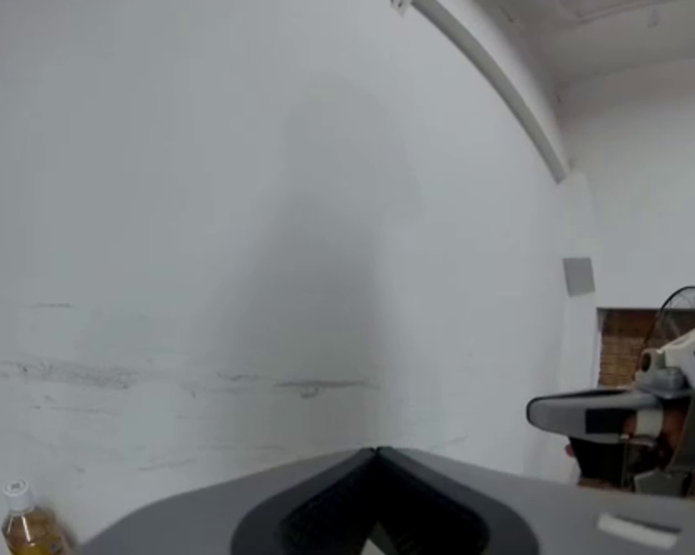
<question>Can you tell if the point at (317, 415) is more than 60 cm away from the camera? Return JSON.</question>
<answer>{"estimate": false}</answer>
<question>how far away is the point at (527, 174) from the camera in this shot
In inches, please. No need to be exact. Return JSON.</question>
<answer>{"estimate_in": 34}</answer>
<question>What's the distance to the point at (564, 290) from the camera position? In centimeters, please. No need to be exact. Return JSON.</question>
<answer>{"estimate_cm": 104}</answer>
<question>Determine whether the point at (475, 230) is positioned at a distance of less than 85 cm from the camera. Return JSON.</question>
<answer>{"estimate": true}</answer>
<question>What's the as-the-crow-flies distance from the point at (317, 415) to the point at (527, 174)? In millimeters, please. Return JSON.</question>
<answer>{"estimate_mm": 1123}</answer>
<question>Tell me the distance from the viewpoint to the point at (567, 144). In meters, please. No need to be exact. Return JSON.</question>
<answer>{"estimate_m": 1.24}</answer>
